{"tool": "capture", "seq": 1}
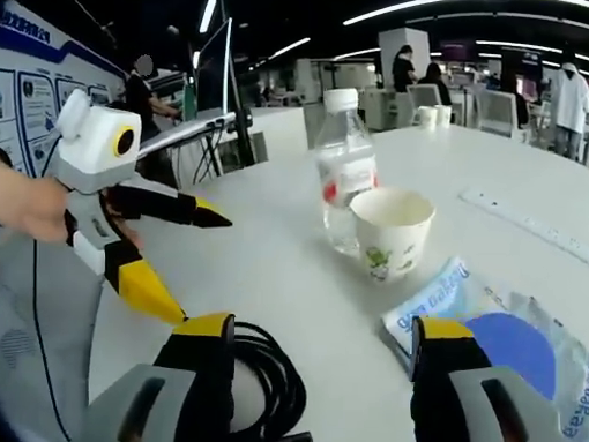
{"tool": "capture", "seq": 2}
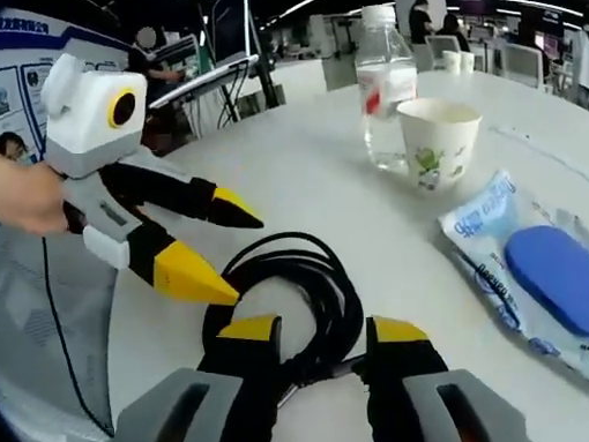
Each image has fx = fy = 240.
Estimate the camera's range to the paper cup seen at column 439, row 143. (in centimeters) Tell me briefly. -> Close to 15cm.
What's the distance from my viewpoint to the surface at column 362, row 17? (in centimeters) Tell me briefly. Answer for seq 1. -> Roughly 346cm from the viewpoint.
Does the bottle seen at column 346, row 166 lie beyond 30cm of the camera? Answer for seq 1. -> No
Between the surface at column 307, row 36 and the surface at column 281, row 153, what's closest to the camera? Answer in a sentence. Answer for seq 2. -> The nearer one is the surface at column 281, row 153.
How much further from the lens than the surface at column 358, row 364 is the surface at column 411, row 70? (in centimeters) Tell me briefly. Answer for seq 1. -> Roughly 230cm farther from the camera.
